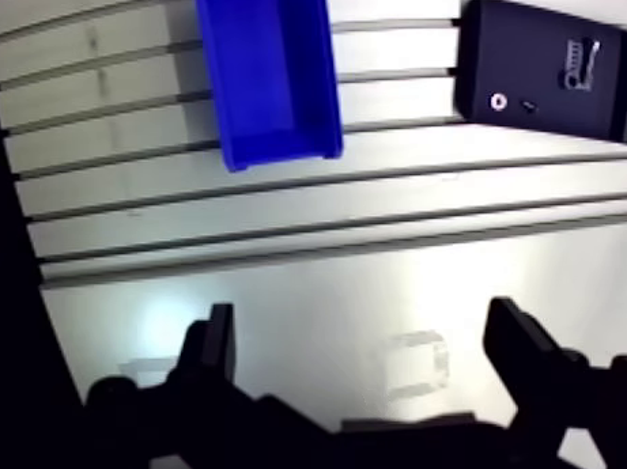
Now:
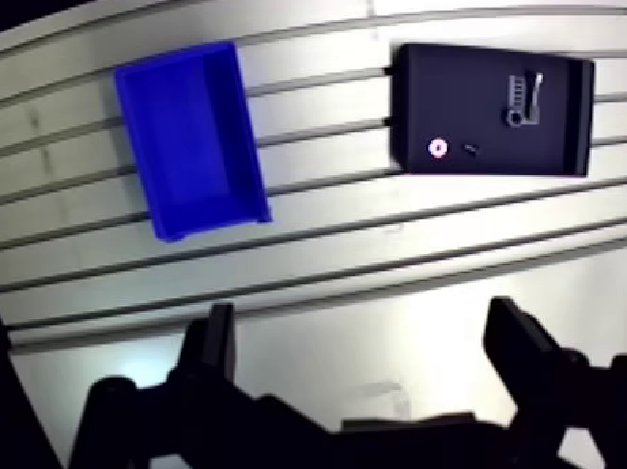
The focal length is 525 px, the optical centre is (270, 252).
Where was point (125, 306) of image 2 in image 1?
[172, 240]
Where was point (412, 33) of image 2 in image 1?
out of view
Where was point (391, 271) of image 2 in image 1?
[443, 219]
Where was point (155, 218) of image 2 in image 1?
[225, 145]
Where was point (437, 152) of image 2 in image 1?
[497, 106]
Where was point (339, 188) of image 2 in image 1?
[402, 132]
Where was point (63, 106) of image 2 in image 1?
[125, 28]
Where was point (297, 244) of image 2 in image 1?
[357, 184]
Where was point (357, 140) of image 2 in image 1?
[423, 86]
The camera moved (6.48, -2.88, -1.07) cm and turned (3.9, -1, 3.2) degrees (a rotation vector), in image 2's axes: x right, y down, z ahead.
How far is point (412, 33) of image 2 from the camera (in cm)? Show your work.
Same point in image 1: out of view, so can't triangulate
Estimated depth ~ 45.8 cm
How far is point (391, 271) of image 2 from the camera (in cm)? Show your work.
Same point in image 1: (443, 219)
Lens distortion: too large to triangulate
Estimated depth ~ 54.6 cm
